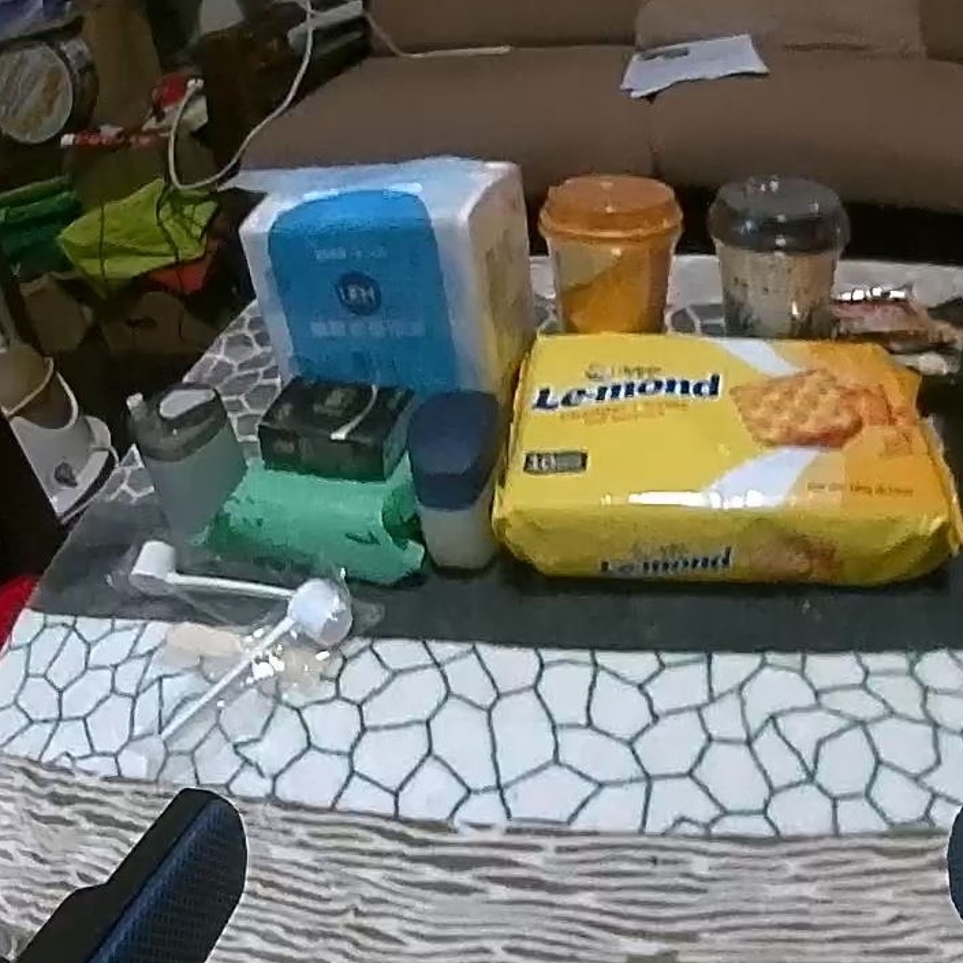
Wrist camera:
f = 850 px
Question: How wide is the orange-lidded cup @ (611, 231), so I know how far to open the claw (metres)?
Answer: 0.068 m

Question: Could you tell me how long the yellow cracker pack @ (656, 454) is in the real world (metres)?
Answer: 0.212 m

Question: How far does the camera sit from the yellow cracker pack @ (656, 454) (metres)?
Answer: 0.394 m

Question: For this image, determine the depth of the orange-lidded cup @ (611, 231). Report lengths in metres.
Answer: 0.431 m

Question: How far is it from the yellow cracker pack @ (656, 454) over to the orange-lidded cup @ (611, 231) (metres)?
Answer: 0.134 m

